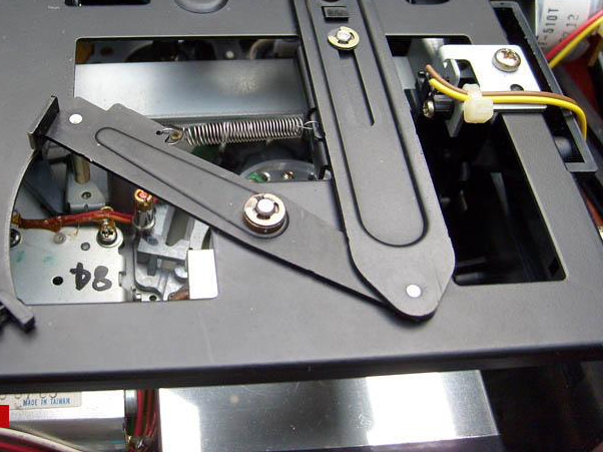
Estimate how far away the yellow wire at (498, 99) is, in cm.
17.2
